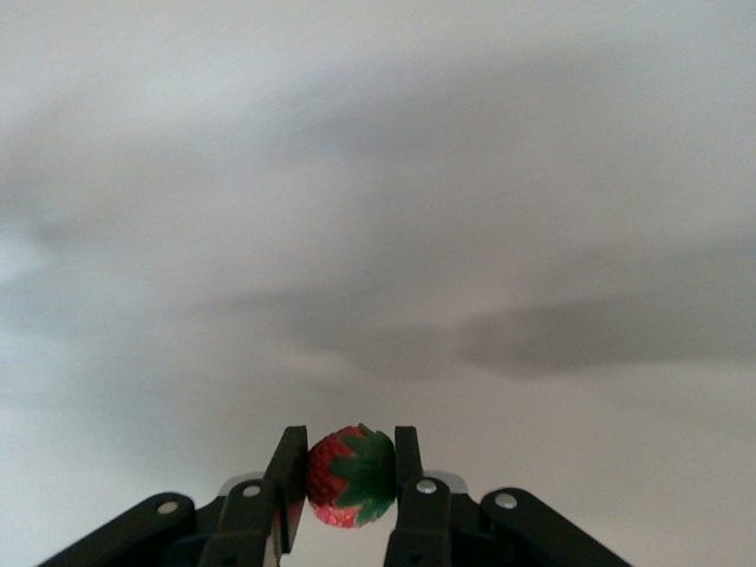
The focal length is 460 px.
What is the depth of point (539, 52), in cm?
14.8
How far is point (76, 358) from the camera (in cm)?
34.7
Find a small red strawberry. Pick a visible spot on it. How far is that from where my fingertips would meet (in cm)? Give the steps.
Where the fingertips would meet: at (350, 451), depth: about 16.4 cm
Small red strawberry: at (350, 463), depth: about 13.8 cm
Forward = object depth - fingertip depth = 13.8 - 16.4 = -2.6 cm
Right of the fingertips: about 0.2 cm
Down from the fingertips: about -0.6 cm
Distance = sqrt(forward^2 + right^2 + down^2) = sqrt((-2.6)^2 + 0.2^2 + (-0.6)^2) = 2.7 cm
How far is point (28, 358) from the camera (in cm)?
37.6
